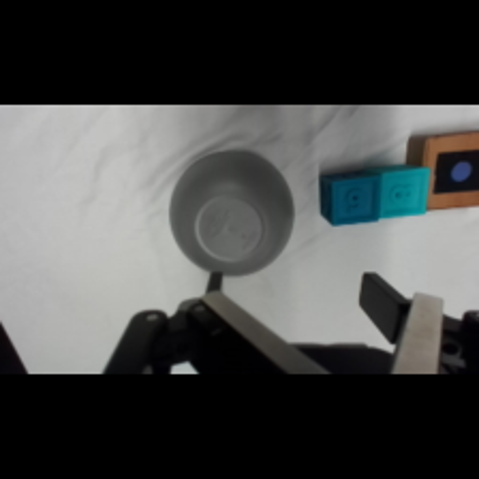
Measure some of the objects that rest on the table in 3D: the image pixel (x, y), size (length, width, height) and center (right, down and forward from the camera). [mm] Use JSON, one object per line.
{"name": "gray bowl", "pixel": [232, 212], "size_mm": [153, 149, 67], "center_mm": [-8, -34, 337]}
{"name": "teal block", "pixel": [356, 197], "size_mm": [62, 61, 51], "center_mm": [138, -56, 336]}

